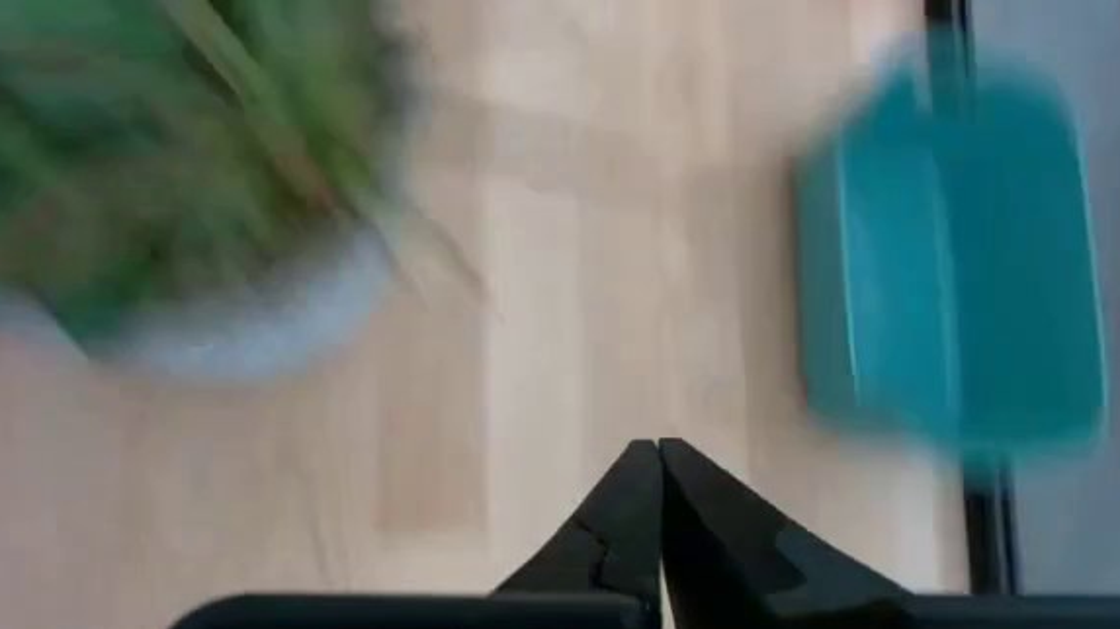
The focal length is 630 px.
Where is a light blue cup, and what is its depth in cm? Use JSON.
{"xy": [950, 311], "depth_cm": 38.9}
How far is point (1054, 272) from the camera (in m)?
0.34
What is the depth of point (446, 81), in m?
0.30
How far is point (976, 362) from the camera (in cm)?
37.7
